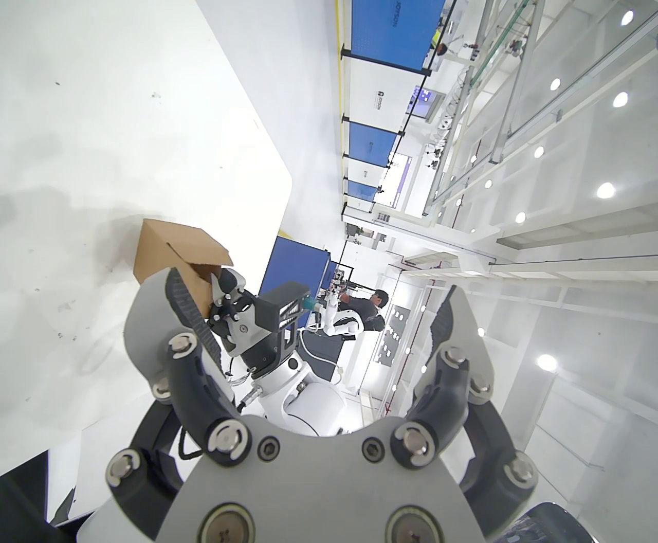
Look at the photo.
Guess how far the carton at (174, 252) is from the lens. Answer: roughly 300 millimetres
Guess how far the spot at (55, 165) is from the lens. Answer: roughly 209 millimetres
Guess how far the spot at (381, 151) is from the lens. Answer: roughly 4830 millimetres
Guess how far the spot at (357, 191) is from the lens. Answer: roughly 6950 millimetres
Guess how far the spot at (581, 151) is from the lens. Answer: roughly 5049 millimetres
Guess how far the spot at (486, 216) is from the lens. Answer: roughly 7847 millimetres
